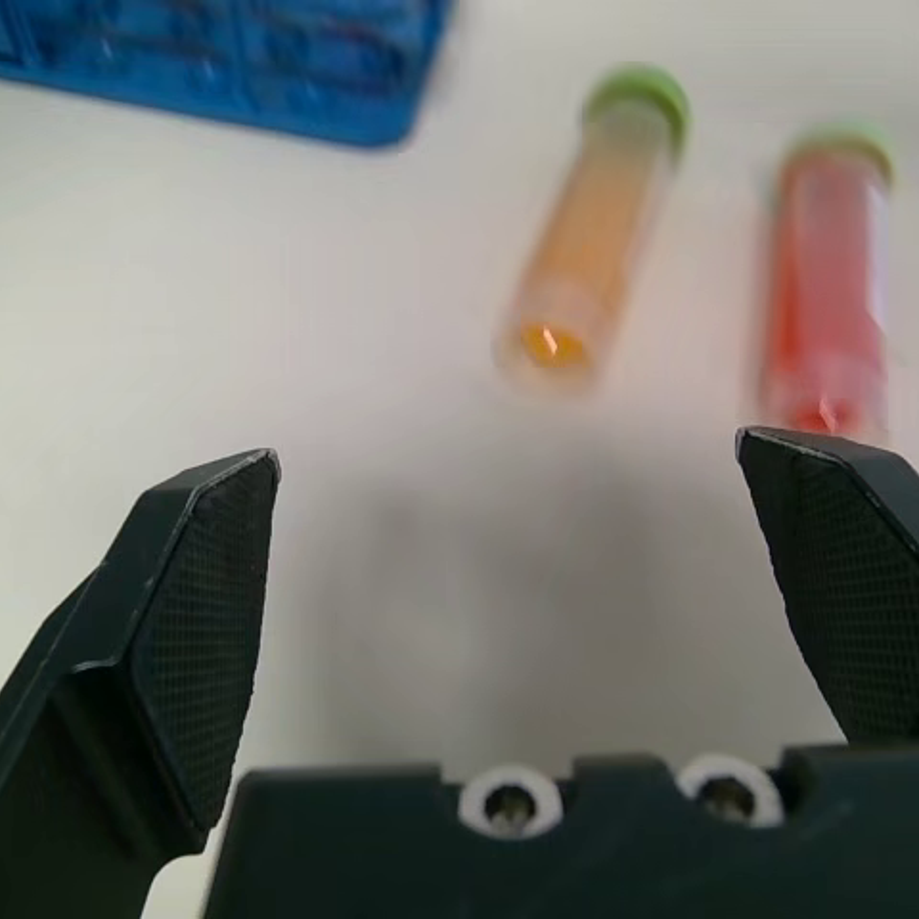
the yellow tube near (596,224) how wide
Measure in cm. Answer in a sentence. My estimate is 2.9 cm.
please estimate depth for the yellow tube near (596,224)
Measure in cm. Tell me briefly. Around 20.6 cm.
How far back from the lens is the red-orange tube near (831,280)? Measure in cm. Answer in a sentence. I'd say 19.9 cm.
